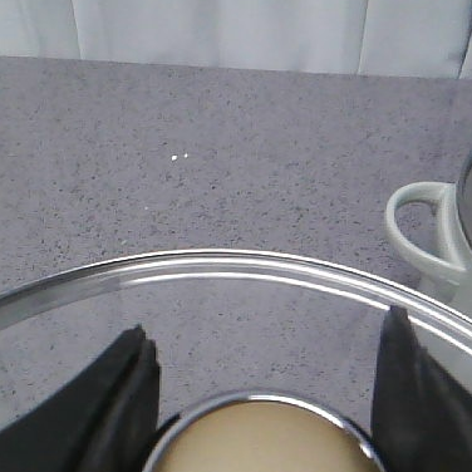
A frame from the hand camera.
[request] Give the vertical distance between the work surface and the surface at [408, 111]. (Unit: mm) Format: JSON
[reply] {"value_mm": 0}
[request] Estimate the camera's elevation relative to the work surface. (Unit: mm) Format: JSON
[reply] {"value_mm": 336}
